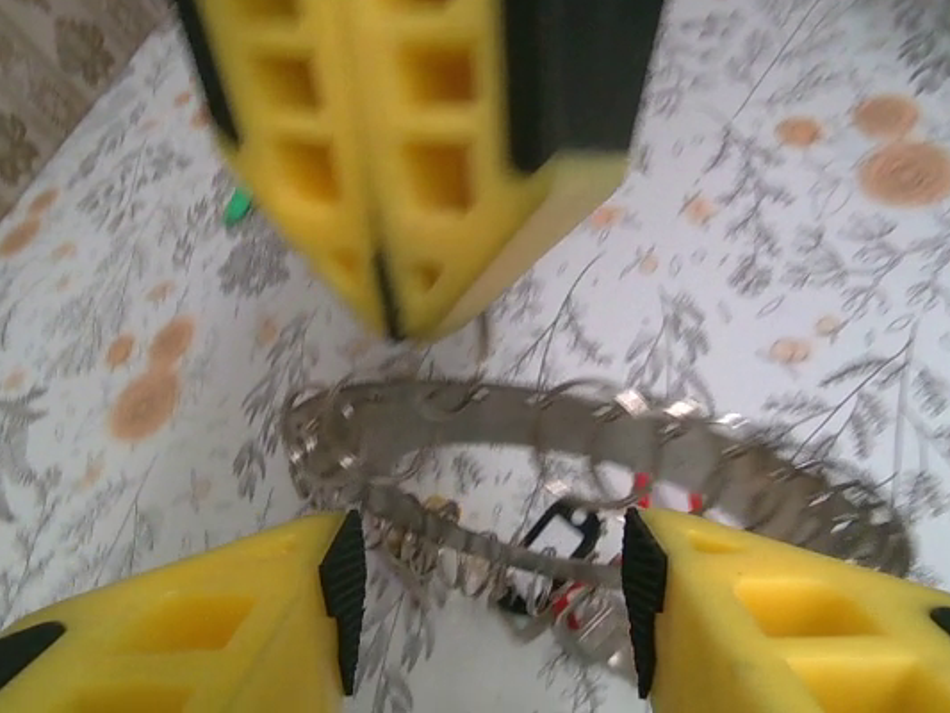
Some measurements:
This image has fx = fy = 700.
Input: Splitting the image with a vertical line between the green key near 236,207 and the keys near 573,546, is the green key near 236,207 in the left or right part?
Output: left
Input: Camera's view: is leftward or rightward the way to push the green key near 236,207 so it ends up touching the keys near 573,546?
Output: rightward
